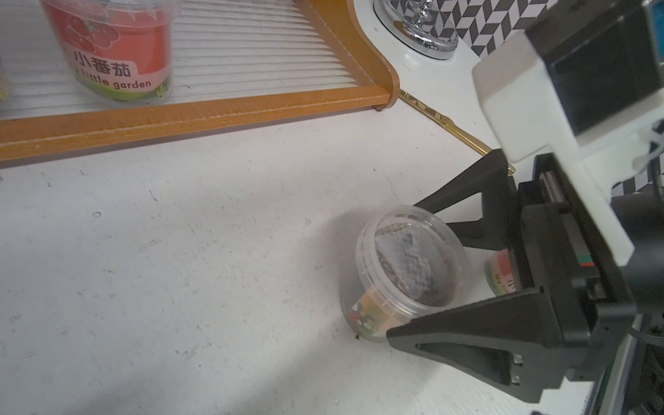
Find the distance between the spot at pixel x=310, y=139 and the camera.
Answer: About 29.9 cm.
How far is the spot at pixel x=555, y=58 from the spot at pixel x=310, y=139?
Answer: About 22.4 cm.
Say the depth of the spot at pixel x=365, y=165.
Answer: About 30.5 cm.
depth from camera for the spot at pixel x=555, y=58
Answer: About 9.2 cm.
